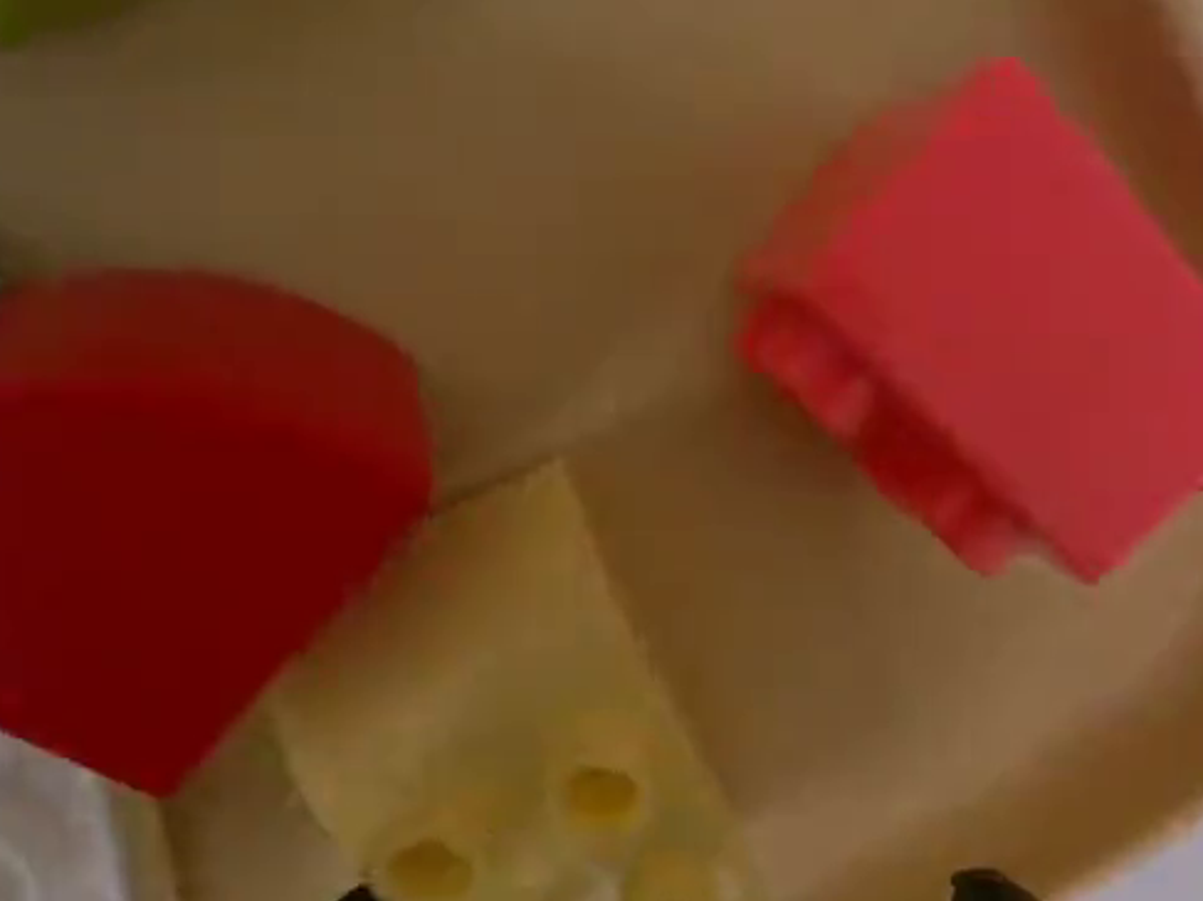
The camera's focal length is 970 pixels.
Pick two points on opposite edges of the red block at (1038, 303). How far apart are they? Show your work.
Physical size ≈ 2.8 cm
Edge pixels: (862, 465), (1143, 208)
Size in the image = √((1143 − 862)² + (465 − 208)²) = 381 px
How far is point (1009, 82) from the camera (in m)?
0.061
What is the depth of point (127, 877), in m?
0.093
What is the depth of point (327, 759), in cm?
8.5
